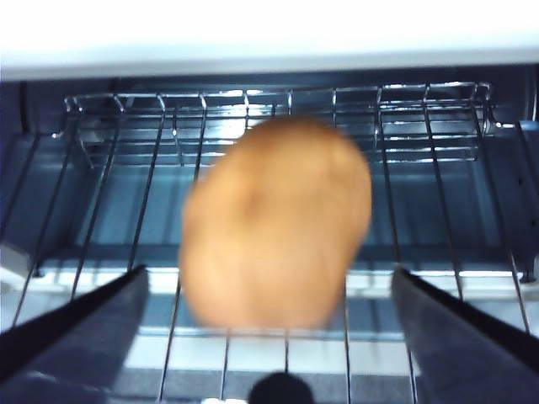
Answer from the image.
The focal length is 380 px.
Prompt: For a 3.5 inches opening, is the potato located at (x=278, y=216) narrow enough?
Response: yes

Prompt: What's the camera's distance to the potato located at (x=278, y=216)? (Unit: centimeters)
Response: approximately 11.4 centimeters

